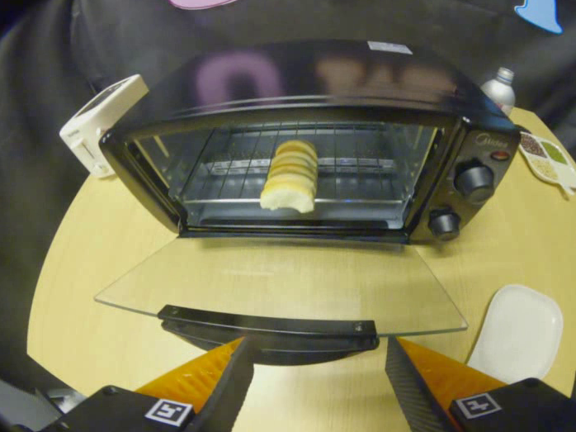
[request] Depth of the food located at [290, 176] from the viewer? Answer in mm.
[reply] Somewhere near 239 mm.
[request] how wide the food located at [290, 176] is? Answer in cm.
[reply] Around 4.6 cm, I'd say.
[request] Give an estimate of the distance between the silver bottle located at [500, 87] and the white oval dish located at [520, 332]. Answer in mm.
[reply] Looks like 398 mm.
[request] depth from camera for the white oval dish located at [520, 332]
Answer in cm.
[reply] Depth: 23.8 cm.
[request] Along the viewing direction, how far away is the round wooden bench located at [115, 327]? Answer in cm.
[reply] 26.1 cm.
